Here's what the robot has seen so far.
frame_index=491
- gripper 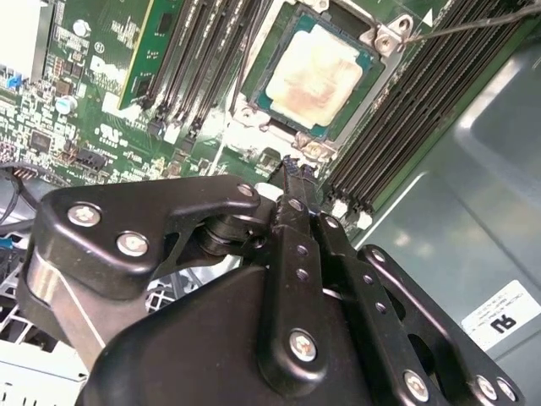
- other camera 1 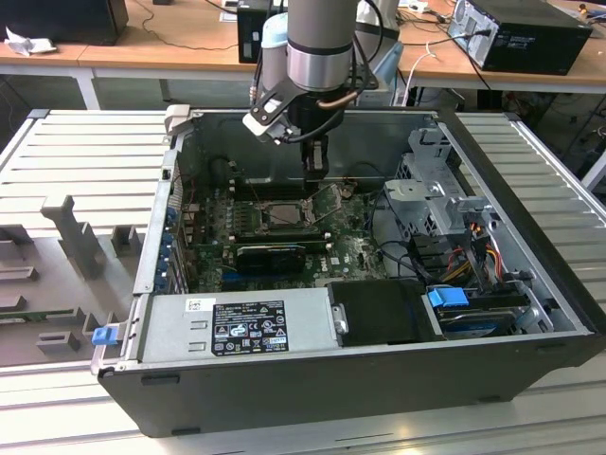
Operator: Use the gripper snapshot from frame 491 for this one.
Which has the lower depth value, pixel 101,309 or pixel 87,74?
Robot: pixel 101,309
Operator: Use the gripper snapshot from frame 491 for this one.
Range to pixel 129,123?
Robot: 20.4 centimeters
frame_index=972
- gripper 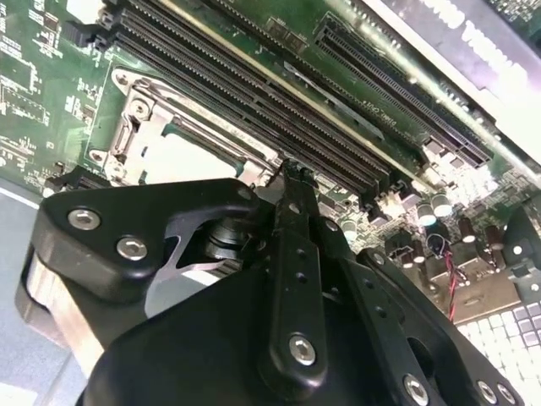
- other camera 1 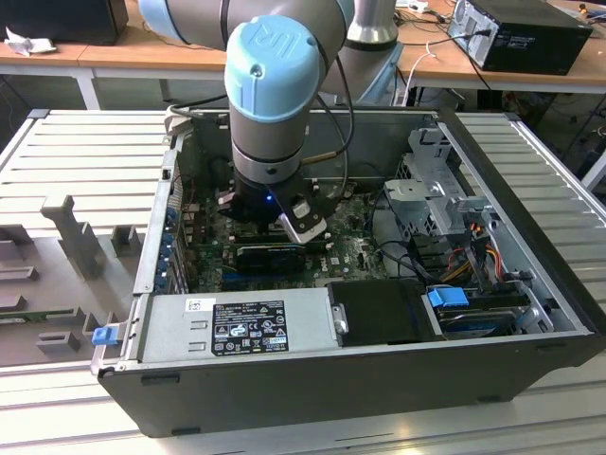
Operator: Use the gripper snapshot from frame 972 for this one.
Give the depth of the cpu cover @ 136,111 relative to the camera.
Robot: 15.2 centimeters
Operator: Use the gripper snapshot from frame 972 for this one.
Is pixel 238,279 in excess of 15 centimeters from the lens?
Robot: no
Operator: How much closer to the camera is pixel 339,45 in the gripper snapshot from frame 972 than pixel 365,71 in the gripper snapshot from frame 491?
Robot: 6.7 centimeters
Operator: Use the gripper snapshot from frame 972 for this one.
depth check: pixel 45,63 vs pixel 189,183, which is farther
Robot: pixel 45,63
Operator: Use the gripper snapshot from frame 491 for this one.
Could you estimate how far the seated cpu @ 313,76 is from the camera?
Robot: 18.2 centimeters
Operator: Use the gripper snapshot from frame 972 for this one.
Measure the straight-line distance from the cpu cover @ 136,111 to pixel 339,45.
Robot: 9.3 centimeters
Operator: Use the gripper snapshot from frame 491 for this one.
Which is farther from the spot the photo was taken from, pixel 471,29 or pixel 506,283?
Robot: pixel 471,29
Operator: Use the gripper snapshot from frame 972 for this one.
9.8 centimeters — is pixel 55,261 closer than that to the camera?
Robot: yes
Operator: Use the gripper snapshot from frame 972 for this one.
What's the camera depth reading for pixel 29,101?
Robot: 16.5 centimeters
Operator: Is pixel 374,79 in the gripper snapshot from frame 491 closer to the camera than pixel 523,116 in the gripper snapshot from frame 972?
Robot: no
